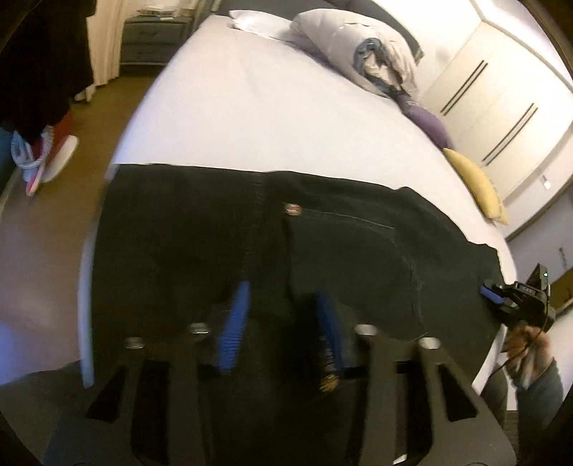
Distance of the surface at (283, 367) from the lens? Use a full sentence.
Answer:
The camera sees the surface at (283, 367) at a depth of 9.9 centimetres.
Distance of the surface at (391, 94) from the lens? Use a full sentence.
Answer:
The camera sees the surface at (391, 94) at a depth of 101.2 centimetres.
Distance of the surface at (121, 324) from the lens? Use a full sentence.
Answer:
The camera sees the surface at (121, 324) at a depth of 8.1 centimetres.
